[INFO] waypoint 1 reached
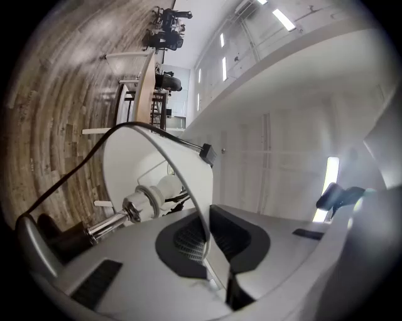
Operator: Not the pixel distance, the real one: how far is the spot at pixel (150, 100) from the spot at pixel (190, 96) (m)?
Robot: Roughly 6.29 m.
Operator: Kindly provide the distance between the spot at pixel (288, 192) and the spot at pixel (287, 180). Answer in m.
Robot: Roughly 0.30 m.
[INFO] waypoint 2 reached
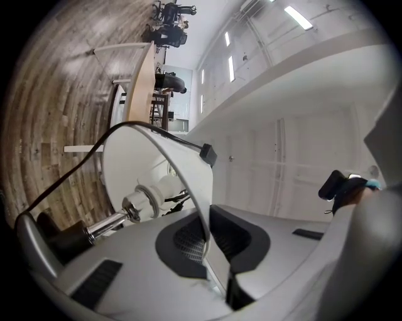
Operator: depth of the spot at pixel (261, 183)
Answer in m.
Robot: Roughly 2.49 m.
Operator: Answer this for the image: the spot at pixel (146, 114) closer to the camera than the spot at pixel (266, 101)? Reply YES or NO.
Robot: YES.
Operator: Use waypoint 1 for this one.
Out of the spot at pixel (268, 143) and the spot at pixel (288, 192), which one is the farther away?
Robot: The spot at pixel (268, 143).
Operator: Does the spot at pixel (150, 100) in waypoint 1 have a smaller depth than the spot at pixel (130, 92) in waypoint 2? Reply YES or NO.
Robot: NO.
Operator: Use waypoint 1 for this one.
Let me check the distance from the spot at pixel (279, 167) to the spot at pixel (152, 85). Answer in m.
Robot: Roughly 3.07 m.
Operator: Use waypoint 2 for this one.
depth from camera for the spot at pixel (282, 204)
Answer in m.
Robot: Roughly 1.78 m.
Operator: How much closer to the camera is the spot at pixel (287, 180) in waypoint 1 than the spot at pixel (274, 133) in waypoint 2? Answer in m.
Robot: 0.28 m.
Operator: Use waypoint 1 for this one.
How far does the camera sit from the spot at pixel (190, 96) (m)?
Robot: Roughly 6.34 m.
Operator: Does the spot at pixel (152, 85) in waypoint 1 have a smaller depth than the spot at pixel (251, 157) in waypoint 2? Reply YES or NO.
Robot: YES.
